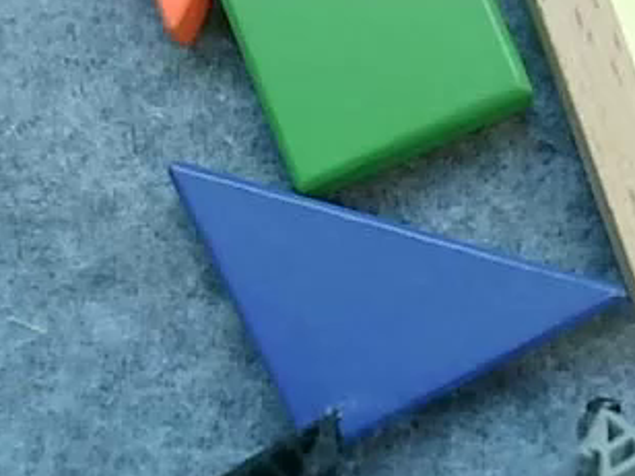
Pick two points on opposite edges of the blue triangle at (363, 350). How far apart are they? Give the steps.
Physical size ≈ 2.8 cm
Edge pixels: (341, 428), (399, 226)
Apparent size = √((399 − 341)² + (428 − 226)²) = 210 px
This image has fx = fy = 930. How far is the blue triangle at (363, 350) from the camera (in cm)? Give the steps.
Distance = focal length × physical size ÷ apparent size = 930 × 2.8 ÷ 210 = 12.4 cm
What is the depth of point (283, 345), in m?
0.125
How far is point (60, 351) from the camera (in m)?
0.137
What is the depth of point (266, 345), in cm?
12.5
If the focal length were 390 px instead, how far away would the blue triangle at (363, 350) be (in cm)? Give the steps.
Distance = focal length × physical size ÷ apparent size = 390 × 2.8 ÷ 210 = 5.2 cm
